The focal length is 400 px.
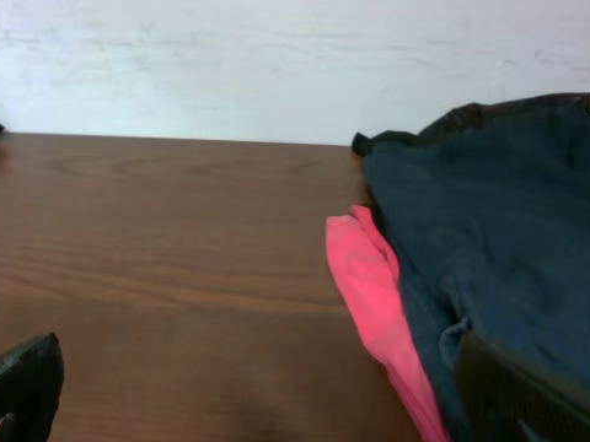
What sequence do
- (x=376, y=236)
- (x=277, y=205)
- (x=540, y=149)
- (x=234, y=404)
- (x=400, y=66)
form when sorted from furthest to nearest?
1. (x=400, y=66)
2. (x=540, y=149)
3. (x=277, y=205)
4. (x=376, y=236)
5. (x=234, y=404)

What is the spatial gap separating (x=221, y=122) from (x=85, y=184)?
8.52 inches

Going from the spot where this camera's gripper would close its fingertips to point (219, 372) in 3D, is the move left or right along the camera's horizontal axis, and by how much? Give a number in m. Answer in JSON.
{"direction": "left", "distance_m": 0.044}

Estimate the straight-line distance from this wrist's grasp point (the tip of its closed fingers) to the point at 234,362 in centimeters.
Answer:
20.9

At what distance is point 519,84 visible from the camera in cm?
56.2

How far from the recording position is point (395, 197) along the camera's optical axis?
1.439 feet

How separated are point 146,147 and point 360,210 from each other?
34.0 centimetres

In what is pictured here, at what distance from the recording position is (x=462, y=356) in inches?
3.81

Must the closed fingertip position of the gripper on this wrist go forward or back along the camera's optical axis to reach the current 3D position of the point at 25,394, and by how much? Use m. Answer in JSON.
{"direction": "back", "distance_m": 0.018}

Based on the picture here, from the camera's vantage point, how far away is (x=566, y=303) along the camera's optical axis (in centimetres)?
31.0

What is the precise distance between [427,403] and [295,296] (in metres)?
0.131

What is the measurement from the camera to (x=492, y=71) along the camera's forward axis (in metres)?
0.552

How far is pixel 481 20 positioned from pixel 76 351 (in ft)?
1.894

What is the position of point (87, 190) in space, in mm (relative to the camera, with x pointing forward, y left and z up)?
(467, 255, 37)

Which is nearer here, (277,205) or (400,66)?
(277,205)

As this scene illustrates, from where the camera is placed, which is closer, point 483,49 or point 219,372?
point 219,372

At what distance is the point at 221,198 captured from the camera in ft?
1.548

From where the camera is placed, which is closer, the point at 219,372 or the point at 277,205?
the point at 219,372

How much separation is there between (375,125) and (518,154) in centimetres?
18.5

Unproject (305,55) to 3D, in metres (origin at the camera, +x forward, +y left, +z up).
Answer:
(0.540, -0.013, 0.223)

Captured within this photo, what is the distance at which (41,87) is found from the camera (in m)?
0.562

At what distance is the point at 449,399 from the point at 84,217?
1.263ft

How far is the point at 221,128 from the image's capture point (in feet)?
1.960

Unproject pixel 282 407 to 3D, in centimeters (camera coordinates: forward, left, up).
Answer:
(26.3, 0.9, -12.3)

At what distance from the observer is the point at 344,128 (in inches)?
23.50

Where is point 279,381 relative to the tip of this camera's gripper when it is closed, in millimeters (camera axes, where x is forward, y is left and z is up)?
(185, 1, -78)

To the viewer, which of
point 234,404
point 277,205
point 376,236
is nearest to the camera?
point 234,404
